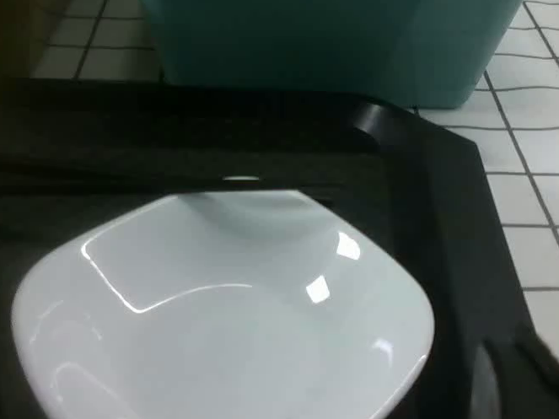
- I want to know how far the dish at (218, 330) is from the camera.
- 27.7cm
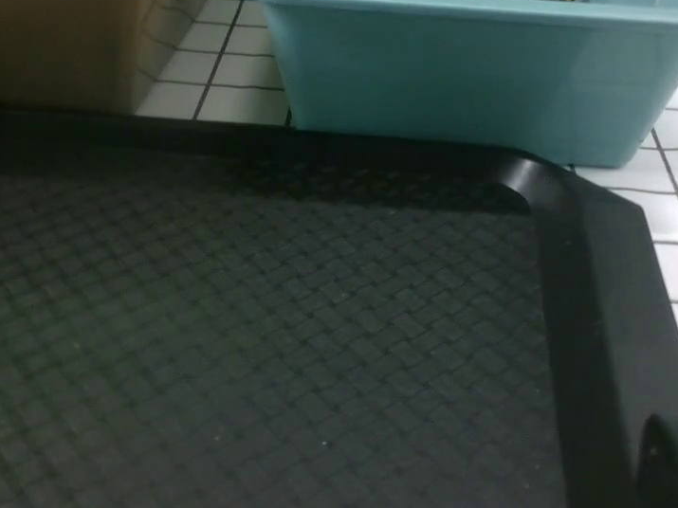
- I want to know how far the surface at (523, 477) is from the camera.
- 26.1cm
